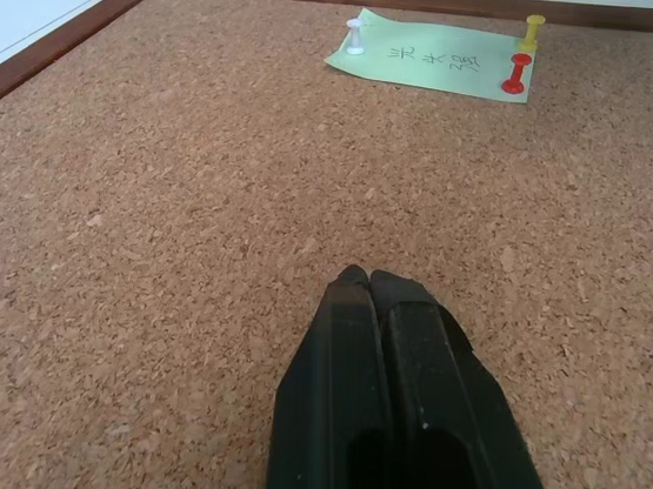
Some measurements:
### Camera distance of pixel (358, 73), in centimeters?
Around 18 cm

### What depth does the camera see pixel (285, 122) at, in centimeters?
Around 16 cm

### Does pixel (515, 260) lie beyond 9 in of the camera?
Nope

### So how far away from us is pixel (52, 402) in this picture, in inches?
Around 4 in

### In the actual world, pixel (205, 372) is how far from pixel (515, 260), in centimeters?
Around 8 cm

